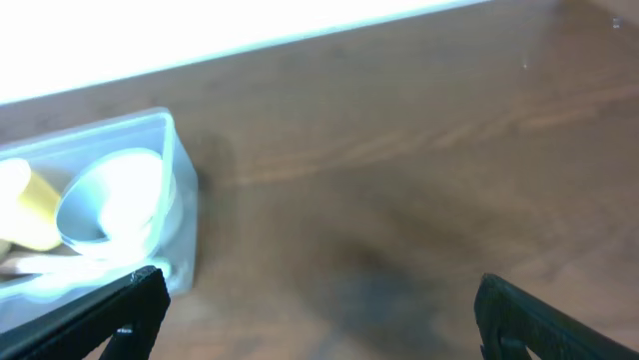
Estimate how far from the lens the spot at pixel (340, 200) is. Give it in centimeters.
37.1 cm
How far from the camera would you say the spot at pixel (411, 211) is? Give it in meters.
0.348 m
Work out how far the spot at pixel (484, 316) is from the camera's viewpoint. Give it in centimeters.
9.0 cm
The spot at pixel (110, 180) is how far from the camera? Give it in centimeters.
37.1 cm
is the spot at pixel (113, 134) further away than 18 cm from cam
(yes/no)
yes
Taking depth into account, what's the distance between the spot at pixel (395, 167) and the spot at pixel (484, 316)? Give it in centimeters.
30.6 cm
